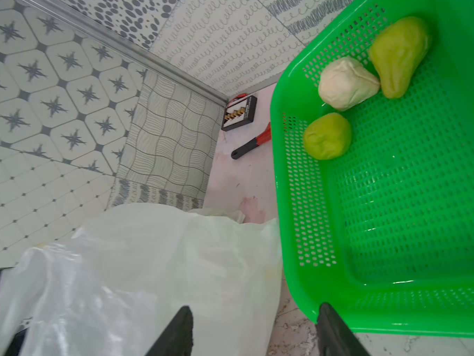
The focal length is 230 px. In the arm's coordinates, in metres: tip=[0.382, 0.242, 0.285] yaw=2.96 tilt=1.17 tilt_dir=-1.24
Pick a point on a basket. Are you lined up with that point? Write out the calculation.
Basket: at (434, 230)
Going straight down, the gripper lands at: (408, 316)
Offset right in the picture ≈ 0.022 m
Offset up in the picture ≈ 0.082 m
Picture right, in the arm's axes = (cos(yaw), sin(yaw)) = (cos(2.96), sin(2.96)) = (-0.984, 0.181)
Picture up, in the arm's axes = (-sin(yaw), cos(yaw)) = (-0.181, -0.984)
Move = offset right × picture right + offset up × picture up = 0.022 × (-0.984, 0.181) + 0.082 × (-0.181, -0.984) = (-0.036, -0.077) m
New position = tip + move = (0.382, 0.242) + (-0.036, -0.077) = (0.346, 0.165) m
Length of the move = √((-0.036)² + (-0.077)²) = 0.085 m
Lined up (within 0.02 m)? 0.085 ≥ 0.02, so no
